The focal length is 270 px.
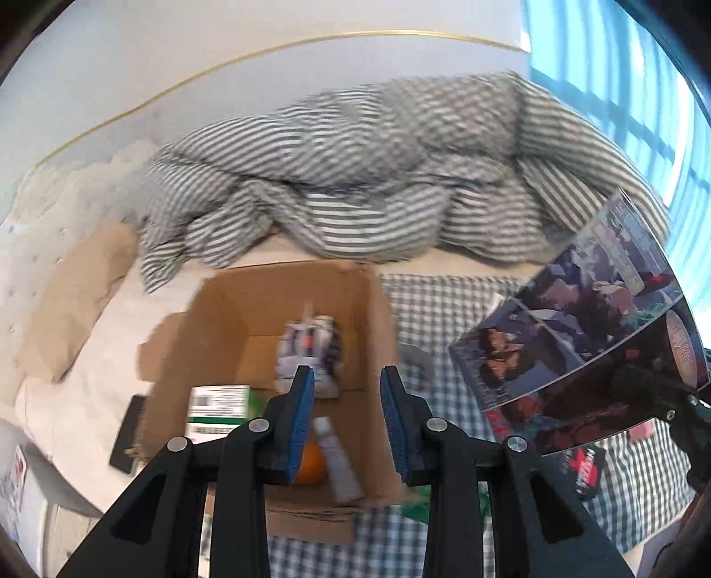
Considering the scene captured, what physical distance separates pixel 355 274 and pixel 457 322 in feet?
0.656

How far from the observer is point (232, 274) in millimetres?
356

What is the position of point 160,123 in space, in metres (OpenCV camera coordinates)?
(-1.034, -1.002, 1.006)

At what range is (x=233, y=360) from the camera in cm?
39.5

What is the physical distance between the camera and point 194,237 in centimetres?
56.4

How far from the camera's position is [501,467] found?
6.1 centimetres

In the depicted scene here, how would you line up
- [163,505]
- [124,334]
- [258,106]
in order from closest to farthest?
1. [163,505]
2. [124,334]
3. [258,106]

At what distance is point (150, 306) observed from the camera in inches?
21.98

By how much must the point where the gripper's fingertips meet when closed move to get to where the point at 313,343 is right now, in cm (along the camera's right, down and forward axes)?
(-4.3, 1.8, 22.9)

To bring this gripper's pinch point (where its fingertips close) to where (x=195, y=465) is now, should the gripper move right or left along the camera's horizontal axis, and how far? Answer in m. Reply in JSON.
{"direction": "left", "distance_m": 0.044}

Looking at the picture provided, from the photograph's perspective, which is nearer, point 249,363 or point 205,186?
point 249,363

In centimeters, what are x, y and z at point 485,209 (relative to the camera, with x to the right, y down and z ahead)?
(26.5, -17.9, 45.2)

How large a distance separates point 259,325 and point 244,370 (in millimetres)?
78

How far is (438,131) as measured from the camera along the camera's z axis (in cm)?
38.1

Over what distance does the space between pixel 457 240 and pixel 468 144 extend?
7.64 inches

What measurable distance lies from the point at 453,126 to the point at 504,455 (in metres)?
0.480

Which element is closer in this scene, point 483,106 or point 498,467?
point 498,467

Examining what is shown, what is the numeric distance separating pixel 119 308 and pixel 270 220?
0.501 meters

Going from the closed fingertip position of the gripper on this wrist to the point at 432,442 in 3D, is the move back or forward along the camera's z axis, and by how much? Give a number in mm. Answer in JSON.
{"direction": "back", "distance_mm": 58}

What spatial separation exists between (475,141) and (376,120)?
18.1cm

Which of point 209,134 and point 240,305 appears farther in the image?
point 209,134

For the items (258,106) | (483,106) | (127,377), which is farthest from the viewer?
(258,106)

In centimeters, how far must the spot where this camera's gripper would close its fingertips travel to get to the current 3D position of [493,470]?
8.3

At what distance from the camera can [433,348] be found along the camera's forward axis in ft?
1.311

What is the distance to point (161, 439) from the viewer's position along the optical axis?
21.4 centimetres

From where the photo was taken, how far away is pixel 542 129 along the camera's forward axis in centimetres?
30.5

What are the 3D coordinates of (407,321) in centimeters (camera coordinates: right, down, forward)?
(9.9, 2.8, 43.7)
